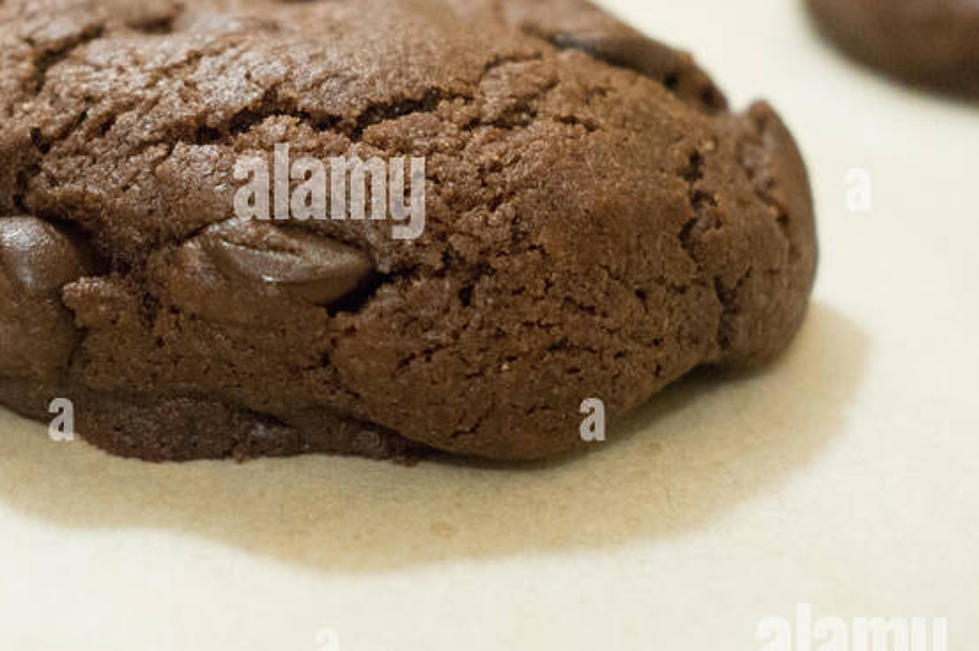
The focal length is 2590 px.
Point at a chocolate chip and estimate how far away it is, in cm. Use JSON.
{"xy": [285, 260], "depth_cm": 17.2}
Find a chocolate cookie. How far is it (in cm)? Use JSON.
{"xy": [308, 202], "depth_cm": 17.6}
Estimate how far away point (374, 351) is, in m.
0.173
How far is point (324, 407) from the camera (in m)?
0.177
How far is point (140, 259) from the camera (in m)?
0.177
